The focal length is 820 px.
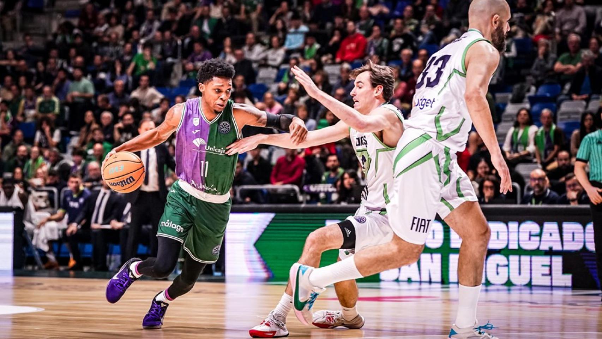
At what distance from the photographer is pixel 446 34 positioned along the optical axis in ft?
48.8

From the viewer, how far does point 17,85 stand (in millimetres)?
19203

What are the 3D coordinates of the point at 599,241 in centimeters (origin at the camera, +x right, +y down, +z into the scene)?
(292, 71, 805)

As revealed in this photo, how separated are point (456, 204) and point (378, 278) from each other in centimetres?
629

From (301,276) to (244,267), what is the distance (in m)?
6.90

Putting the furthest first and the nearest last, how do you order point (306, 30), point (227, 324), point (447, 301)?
point (306, 30), point (447, 301), point (227, 324)

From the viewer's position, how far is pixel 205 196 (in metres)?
5.91

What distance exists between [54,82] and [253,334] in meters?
15.0

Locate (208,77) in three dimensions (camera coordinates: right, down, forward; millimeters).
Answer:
(-663, -658, 5875)

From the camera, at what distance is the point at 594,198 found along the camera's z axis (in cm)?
797

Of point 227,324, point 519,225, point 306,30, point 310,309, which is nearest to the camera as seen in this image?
point 310,309

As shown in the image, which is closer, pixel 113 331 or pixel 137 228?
pixel 113 331

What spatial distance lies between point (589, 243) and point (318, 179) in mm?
4431

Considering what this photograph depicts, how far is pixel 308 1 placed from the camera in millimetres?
17875

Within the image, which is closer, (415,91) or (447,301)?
(415,91)

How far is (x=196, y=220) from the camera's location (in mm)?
5859

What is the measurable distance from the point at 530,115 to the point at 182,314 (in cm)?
720

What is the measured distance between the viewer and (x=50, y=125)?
664 inches

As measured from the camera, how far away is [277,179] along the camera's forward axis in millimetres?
12734

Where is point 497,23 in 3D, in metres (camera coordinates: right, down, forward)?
(1.17, -0.87, 4.92)

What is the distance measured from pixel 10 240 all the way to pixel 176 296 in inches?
333

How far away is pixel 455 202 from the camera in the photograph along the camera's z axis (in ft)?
15.8

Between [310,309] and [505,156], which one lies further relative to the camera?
[505,156]
